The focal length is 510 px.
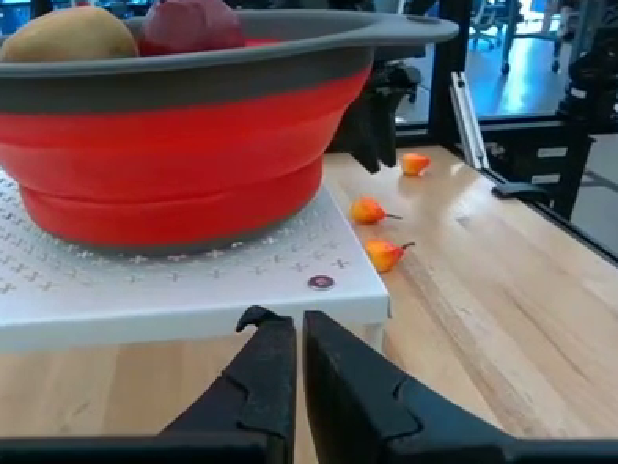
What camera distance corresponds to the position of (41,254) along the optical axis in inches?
8.40

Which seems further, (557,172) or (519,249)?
(557,172)

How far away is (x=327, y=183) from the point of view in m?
0.682

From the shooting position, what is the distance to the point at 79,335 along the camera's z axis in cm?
17.5

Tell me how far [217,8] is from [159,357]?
23.7 centimetres

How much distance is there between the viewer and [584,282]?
0.456 metres

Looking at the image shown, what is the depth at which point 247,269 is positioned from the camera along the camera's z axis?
202 mm

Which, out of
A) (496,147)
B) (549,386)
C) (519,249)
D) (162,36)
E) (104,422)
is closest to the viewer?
(162,36)

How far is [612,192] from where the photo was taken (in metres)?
3.037

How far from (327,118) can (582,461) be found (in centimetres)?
16.8

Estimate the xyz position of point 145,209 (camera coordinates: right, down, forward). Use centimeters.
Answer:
(-6.1, -0.8, 18.4)

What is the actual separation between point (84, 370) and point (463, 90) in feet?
2.082

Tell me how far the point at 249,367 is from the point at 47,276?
6.10 inches

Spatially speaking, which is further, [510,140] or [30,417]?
[510,140]

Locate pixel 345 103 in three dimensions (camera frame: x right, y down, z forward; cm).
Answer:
(1.3, -4.9, 19.9)

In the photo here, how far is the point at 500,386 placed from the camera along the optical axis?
341mm

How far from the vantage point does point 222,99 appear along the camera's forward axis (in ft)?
0.507
